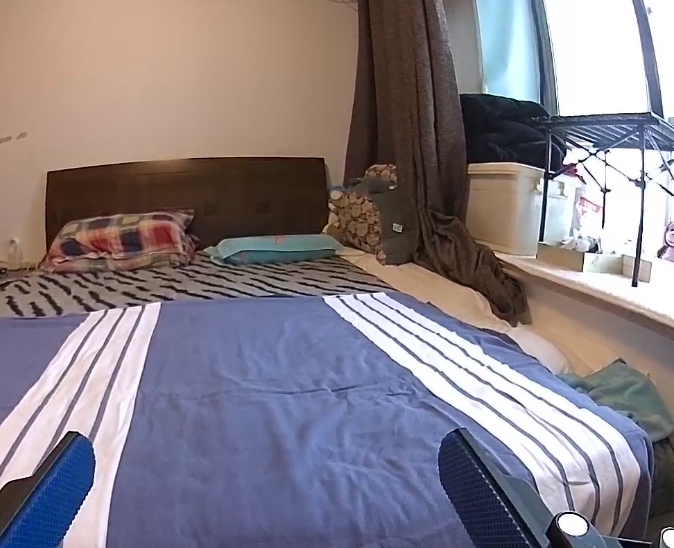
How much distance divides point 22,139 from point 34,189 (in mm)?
301

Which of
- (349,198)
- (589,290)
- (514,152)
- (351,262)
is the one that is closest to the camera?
(589,290)

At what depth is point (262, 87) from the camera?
2133 mm

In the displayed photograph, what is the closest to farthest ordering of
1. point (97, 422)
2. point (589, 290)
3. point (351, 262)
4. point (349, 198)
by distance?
point (97, 422) → point (589, 290) → point (351, 262) → point (349, 198)

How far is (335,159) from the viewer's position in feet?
7.57

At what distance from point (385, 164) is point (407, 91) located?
0.54 metres

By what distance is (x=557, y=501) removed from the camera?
1.302 ft

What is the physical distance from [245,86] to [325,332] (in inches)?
66.97

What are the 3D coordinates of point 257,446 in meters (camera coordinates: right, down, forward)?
(-0.087, 0.195, 0.452)

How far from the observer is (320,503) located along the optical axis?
36.7 centimetres

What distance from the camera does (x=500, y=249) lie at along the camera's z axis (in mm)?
1433

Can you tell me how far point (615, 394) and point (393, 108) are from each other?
1.46m

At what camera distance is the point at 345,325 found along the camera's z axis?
0.98 meters

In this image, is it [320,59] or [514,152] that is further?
[320,59]

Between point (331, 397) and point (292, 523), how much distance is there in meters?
0.27

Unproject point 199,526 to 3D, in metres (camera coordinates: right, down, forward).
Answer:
(-0.117, 0.227, 0.320)

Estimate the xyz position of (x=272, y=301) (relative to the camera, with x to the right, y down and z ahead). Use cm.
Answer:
(-17.4, 7.3, 114.3)

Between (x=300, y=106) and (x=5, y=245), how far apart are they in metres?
1.81

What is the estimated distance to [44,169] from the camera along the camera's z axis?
1.85m

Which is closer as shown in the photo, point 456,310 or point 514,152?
point 456,310

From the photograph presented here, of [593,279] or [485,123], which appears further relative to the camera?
[485,123]

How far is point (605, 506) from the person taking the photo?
1.339 ft

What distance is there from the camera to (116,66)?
1880 mm
